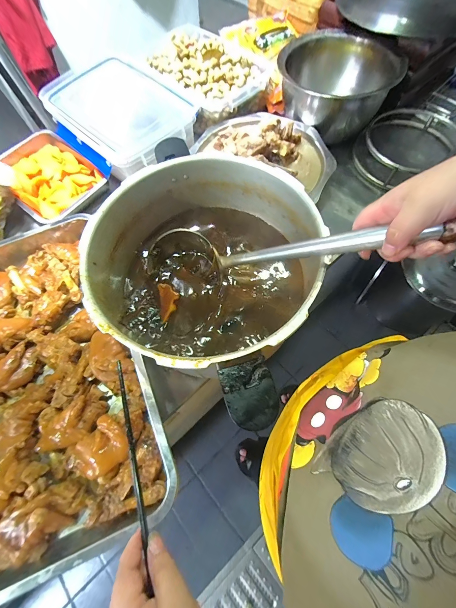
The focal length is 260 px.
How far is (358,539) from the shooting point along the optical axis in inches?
6.20

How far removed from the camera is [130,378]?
1.541 feet

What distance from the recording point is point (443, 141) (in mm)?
694

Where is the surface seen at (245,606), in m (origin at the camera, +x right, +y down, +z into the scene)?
(0.063, 1.082, 0.927)

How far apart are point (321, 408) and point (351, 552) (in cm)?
12.8

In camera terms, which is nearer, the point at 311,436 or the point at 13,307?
the point at 311,436

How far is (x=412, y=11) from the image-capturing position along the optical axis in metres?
0.601

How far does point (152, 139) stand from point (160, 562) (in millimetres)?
803

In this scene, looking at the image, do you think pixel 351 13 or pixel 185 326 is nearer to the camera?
pixel 185 326

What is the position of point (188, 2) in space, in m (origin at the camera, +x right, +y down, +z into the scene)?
(-0.173, -1.328, 1.140)

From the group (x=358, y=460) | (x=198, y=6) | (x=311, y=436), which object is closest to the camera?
(x=358, y=460)

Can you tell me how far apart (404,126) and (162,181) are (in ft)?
2.459

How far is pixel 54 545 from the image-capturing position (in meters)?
0.398

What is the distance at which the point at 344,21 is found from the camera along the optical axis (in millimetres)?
655

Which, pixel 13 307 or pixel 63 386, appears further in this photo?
pixel 13 307

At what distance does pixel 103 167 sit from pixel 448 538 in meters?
0.750

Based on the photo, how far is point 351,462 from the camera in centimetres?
19.2

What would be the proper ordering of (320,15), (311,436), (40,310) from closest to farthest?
(311,436), (40,310), (320,15)

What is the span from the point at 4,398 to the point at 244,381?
47.4cm

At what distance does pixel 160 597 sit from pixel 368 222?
38.9 cm

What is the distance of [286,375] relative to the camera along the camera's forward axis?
123.3cm

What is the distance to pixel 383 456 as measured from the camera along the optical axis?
0.179m

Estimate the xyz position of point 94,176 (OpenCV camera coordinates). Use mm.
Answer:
(-344, -327, 667)
